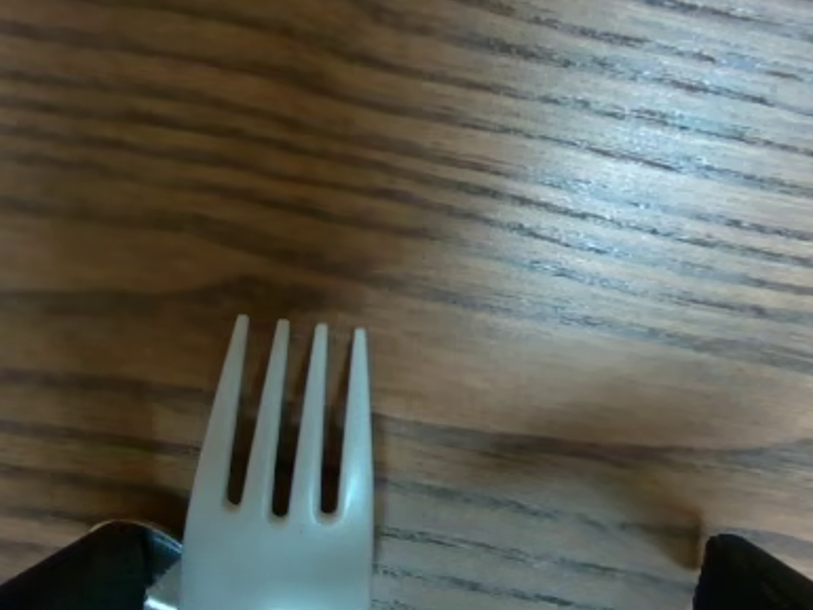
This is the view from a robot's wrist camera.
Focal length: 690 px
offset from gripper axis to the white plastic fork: 0.7 inches to the left, 0.1 inches down
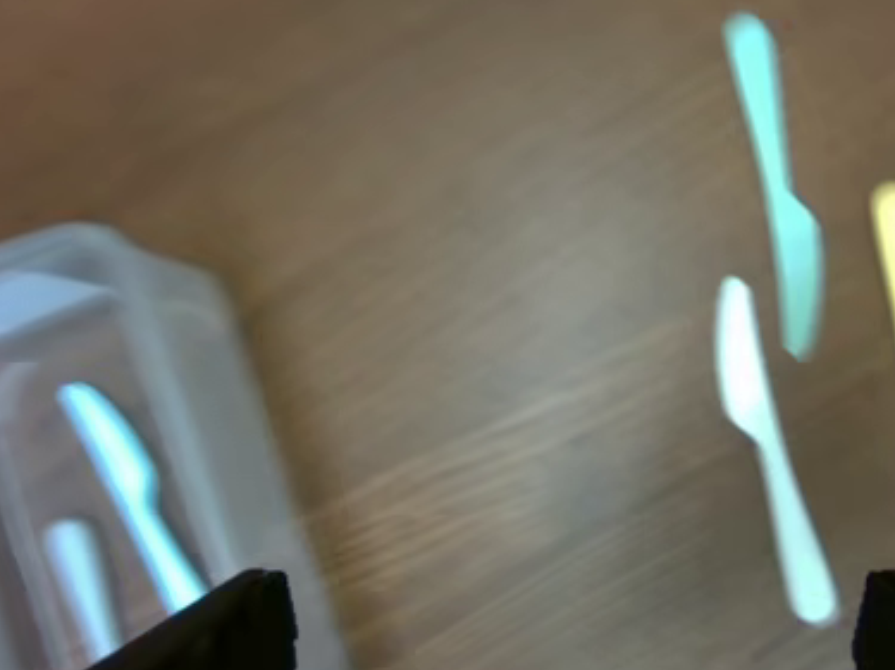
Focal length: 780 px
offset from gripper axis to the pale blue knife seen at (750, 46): 3.7 inches to the right, 1.6 inches up
